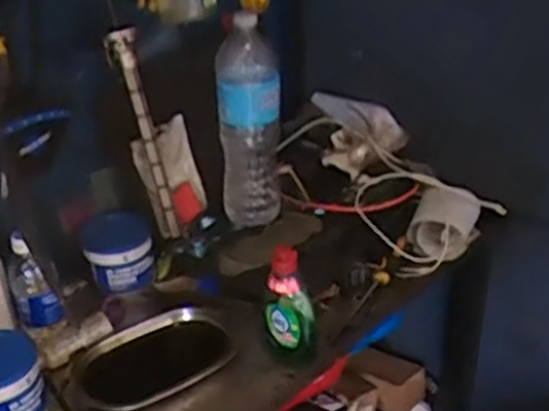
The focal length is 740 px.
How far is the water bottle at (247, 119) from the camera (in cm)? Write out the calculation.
Edge pixels: (243, 10), (257, 226)
Actual span ≈ 31.8 cm
Apparent span = sqrt((257 - 243)^2 + (226 - 10)^2) = 216 px
Depth = focal length * actual span / apparent span = 740 * 31.8 / 216 = 108.9 cm
